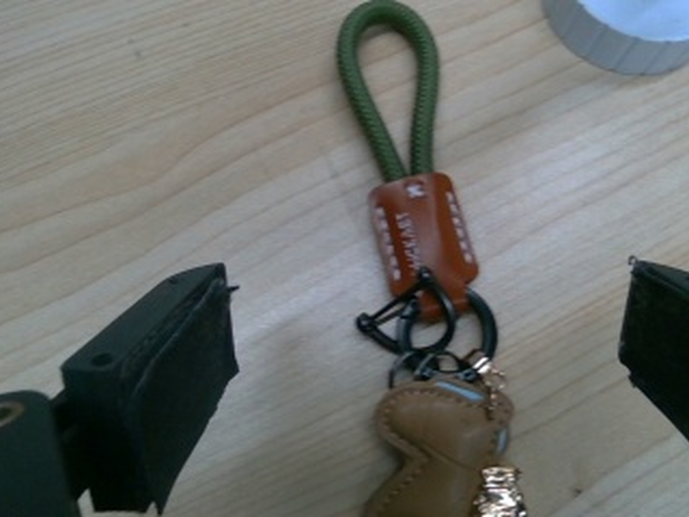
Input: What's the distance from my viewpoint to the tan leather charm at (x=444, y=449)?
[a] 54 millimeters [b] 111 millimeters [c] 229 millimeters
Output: b
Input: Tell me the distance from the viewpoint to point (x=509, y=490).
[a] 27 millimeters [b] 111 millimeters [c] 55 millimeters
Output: b
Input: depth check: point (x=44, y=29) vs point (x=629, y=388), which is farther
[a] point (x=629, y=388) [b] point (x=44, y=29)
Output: b
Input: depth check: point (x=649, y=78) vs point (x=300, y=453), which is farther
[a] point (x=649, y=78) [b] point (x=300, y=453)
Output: a
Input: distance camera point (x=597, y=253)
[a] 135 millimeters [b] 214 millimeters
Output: a
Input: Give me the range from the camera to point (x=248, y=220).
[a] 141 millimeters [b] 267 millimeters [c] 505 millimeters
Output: a
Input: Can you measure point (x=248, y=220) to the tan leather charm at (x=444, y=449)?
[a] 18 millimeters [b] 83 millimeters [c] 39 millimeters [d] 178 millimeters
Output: b
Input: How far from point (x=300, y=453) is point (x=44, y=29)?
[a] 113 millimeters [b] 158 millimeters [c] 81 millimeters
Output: b
